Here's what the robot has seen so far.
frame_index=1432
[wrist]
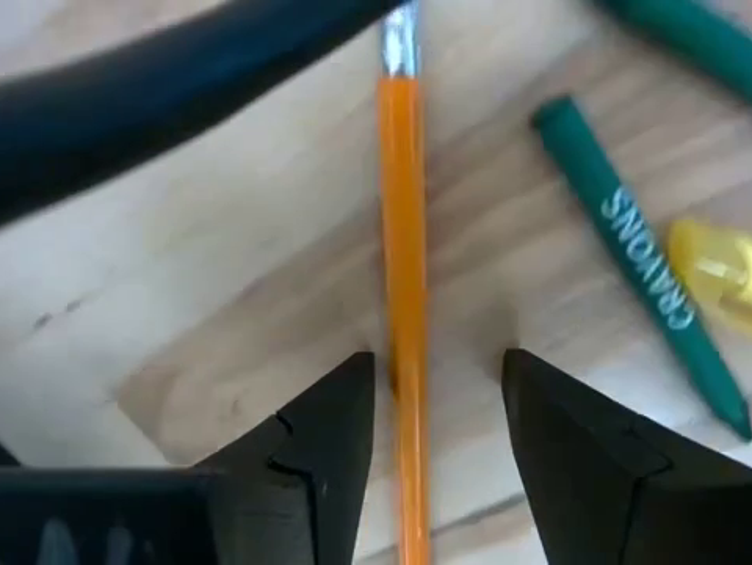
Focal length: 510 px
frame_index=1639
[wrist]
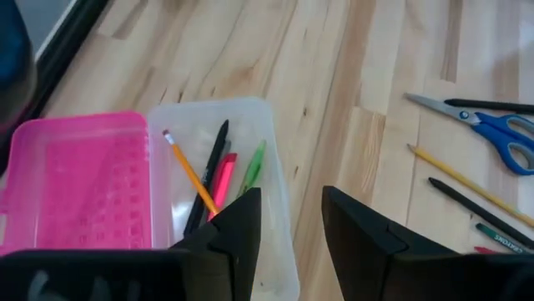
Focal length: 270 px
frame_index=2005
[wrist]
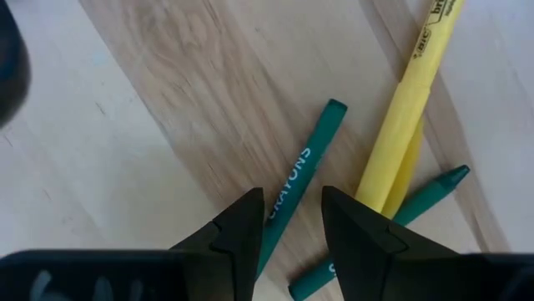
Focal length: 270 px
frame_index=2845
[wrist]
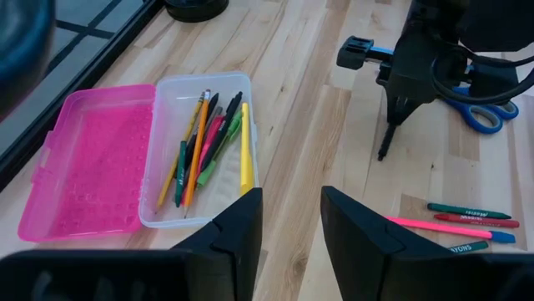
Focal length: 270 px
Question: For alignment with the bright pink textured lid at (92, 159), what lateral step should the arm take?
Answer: Just about 25 centimetres left.

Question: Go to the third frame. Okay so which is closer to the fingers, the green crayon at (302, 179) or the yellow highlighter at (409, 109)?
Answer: I'd say the green crayon.

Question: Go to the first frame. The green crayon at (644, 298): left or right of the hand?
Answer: Right, no doubt.

